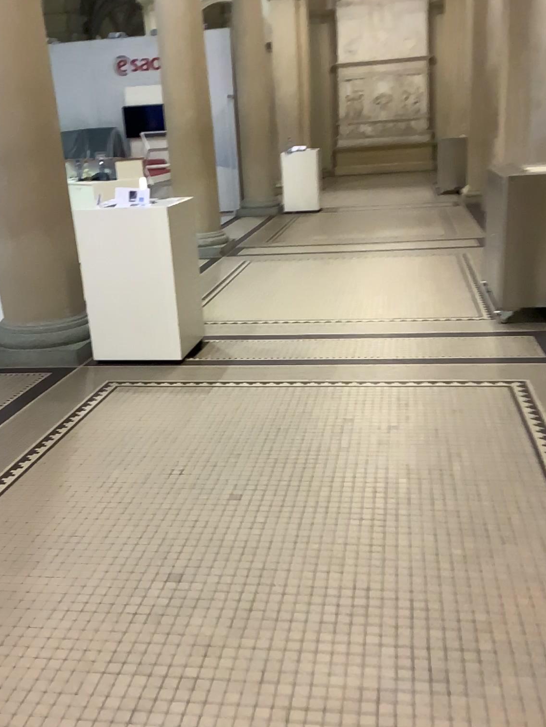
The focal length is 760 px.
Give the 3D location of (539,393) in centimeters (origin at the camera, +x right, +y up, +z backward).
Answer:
(141, -16, -403)

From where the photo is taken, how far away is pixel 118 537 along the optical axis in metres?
2.84

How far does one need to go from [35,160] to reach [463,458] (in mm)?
3253

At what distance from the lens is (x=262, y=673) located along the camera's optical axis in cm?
207

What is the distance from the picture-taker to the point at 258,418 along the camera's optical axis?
3.92m

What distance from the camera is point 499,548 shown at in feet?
8.55

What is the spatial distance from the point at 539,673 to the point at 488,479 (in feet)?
3.81

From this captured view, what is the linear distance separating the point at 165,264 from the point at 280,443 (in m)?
1.69

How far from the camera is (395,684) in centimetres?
200

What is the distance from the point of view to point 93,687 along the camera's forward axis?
2.06 m

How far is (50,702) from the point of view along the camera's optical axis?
2017 millimetres

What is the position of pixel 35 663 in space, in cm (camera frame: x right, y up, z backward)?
(-68, -86, -217)

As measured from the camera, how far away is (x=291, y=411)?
3997 millimetres

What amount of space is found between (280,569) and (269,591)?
130mm

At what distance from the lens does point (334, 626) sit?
7.38ft

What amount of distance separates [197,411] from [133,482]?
86 centimetres

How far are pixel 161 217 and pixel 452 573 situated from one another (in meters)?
3.00

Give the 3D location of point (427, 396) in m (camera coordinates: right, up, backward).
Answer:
(0.83, -0.18, -4.09)
